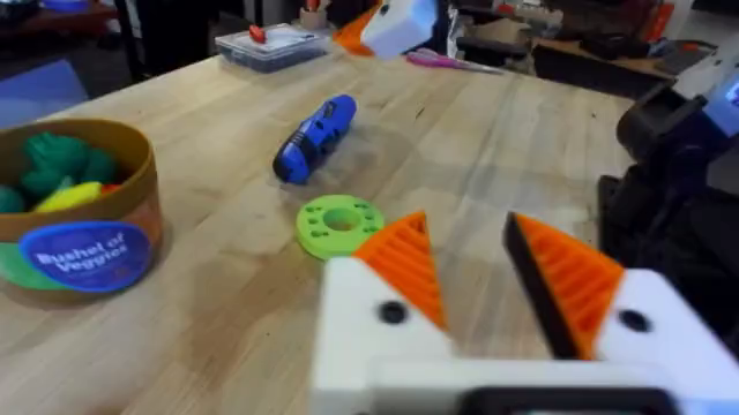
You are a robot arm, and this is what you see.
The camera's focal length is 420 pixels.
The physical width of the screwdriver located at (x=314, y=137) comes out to 5.1 cm.
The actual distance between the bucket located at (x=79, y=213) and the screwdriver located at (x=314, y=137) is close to 28.3 cm.
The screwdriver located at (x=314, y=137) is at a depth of 51.3 cm.
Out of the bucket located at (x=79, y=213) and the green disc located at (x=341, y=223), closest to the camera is the bucket.
